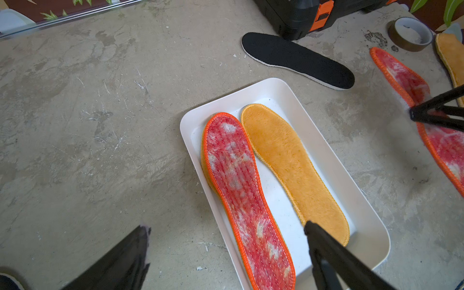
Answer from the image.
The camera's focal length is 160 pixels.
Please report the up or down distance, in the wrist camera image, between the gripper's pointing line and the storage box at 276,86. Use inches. up 1.6
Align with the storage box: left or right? right
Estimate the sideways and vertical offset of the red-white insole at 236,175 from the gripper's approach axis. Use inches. right 0.3, down 2.2
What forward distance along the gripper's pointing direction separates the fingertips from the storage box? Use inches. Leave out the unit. 9.0
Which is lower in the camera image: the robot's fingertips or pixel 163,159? the robot's fingertips
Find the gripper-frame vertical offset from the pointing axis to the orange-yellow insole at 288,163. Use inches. down 2.1
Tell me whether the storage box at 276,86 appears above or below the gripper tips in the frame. above
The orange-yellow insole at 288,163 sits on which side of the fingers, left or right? right
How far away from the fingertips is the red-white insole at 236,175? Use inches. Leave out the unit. 5.4
